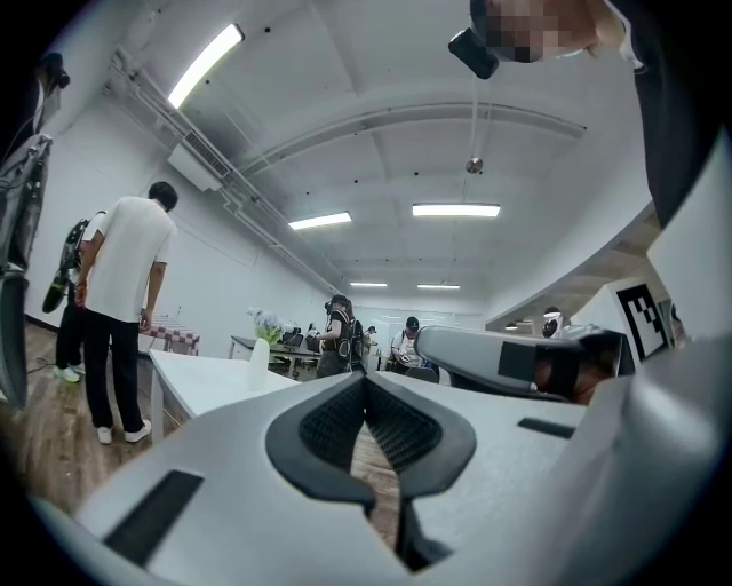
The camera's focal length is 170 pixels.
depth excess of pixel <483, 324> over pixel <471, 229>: 5 ft
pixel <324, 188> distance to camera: 10 ft
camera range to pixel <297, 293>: 16 ft
